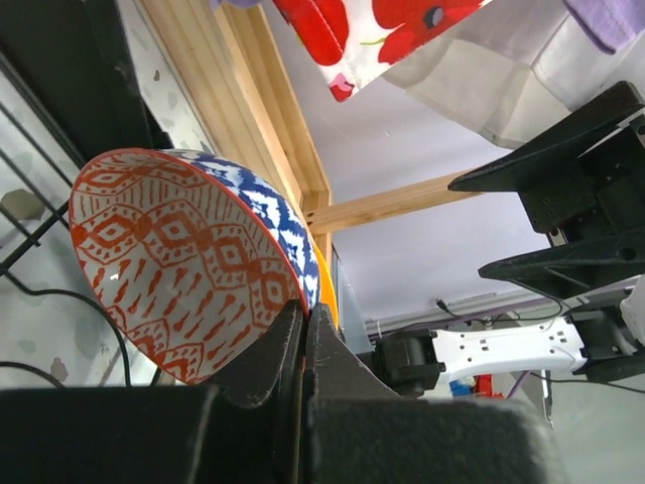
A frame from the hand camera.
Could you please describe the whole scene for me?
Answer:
A dark gripper in the foreground is holding the rim of a patterned bowl, with a black wire rack to the left. A second robot arm with a black gripper and a white section reaches in from the right. Wooden beams cross the background, and a piece of cloth with red flowers is at the top.
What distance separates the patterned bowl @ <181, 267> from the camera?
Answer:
I'd estimate 188 millimetres.
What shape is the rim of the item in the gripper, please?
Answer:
The rim is round.
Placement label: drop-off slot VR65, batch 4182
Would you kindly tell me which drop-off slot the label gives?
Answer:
Slot VR65
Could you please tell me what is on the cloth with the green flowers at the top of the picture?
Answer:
The flowers on that cloth are actually red, on a white background.
